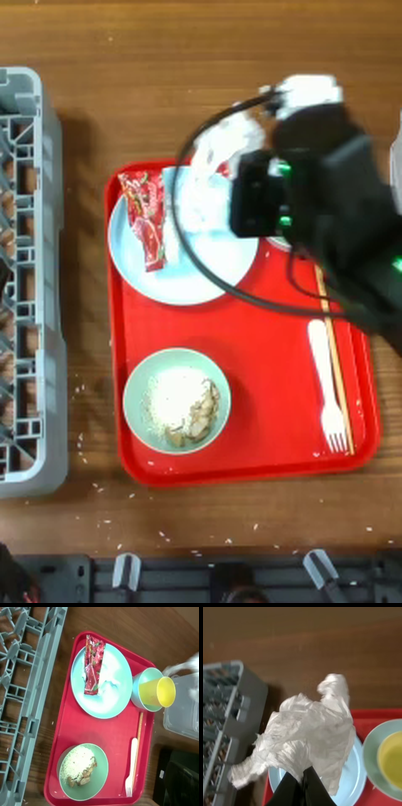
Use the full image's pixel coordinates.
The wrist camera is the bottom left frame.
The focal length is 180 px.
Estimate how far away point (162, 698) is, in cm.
44.0
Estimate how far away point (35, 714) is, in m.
0.282
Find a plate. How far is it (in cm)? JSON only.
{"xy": [115, 697], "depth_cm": 47.5}
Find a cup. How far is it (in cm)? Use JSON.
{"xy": [162, 691], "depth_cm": 43.9}
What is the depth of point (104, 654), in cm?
45.9
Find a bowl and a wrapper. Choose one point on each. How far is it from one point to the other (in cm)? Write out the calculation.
Bowl: at (82, 773), depth ~ 41.3 cm
Wrapper: at (93, 665), depth ~ 41.4 cm
Difference across the image ~ 25.0 cm
Depth difference = 41.4 - 41.3 = 0.1 cm
Straight-line distance = sqrt(difference across the image**2 + depth difference**2) = sqrt(25.0**2 + 0.1**2) = 25.0 cm
